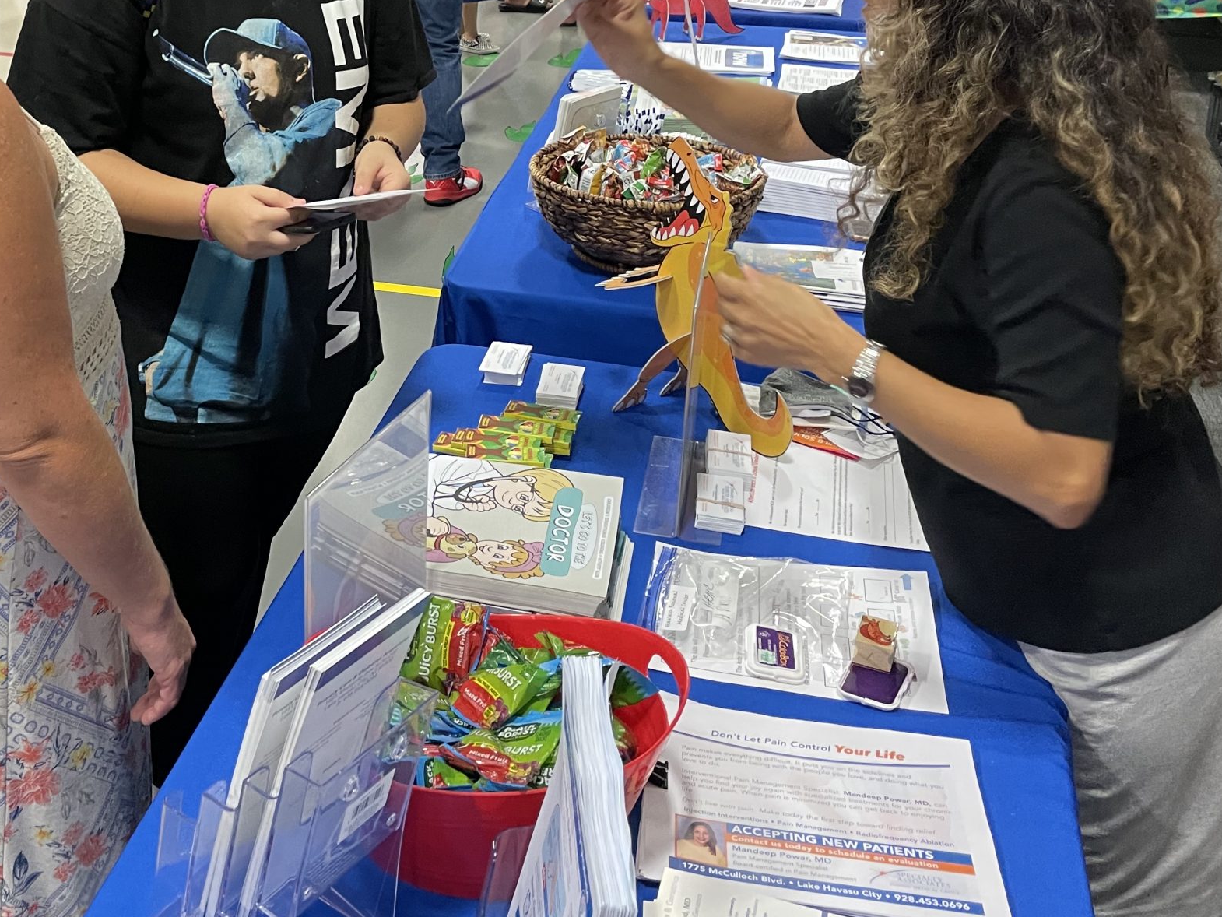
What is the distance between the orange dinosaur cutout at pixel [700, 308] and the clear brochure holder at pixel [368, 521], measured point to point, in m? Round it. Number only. 0.4
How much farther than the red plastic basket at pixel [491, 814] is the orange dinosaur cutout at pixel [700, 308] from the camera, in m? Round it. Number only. 0.3
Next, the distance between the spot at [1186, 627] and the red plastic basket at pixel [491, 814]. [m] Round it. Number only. 0.7
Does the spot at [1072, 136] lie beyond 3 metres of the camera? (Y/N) N
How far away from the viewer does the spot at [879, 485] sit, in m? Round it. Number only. 1.8
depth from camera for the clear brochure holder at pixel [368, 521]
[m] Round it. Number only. 1.4
